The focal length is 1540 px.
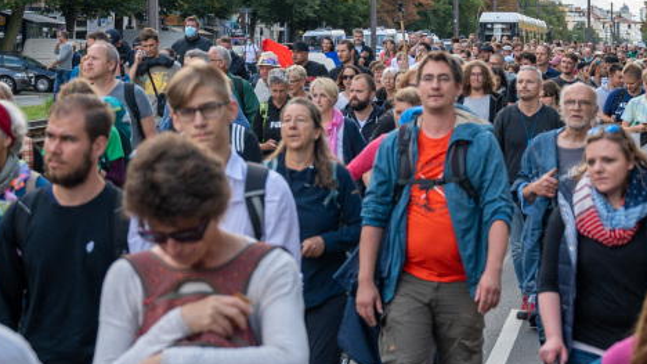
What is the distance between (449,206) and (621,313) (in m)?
1.16

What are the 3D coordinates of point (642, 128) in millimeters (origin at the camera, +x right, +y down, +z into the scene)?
(2022, -342, 9646)

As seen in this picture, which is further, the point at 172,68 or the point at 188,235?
the point at 172,68

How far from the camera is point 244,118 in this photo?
11426 millimetres

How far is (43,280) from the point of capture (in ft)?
15.6

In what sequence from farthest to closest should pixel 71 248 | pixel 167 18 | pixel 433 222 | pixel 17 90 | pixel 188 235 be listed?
pixel 167 18
pixel 17 90
pixel 433 222
pixel 71 248
pixel 188 235

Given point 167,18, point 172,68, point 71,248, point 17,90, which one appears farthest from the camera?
point 167,18

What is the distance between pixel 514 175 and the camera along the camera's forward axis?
445 inches

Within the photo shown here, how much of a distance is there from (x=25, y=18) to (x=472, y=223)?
6748 cm

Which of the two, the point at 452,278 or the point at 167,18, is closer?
the point at 452,278

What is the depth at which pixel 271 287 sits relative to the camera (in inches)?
141

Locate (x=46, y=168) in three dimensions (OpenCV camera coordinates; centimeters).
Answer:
(-84, -4, 483)

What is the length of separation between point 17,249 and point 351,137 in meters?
5.35

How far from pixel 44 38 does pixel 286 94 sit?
6294 cm

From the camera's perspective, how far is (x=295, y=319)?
11.6ft

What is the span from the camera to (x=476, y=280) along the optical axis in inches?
251

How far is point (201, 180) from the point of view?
348 cm

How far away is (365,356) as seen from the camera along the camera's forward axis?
22.0 feet

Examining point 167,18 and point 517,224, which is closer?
point 517,224

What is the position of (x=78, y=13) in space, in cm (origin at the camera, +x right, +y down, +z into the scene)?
(-921, -639, 5957)

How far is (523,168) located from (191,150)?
18.3 ft

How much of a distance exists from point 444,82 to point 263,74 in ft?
34.8

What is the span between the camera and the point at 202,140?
541 cm
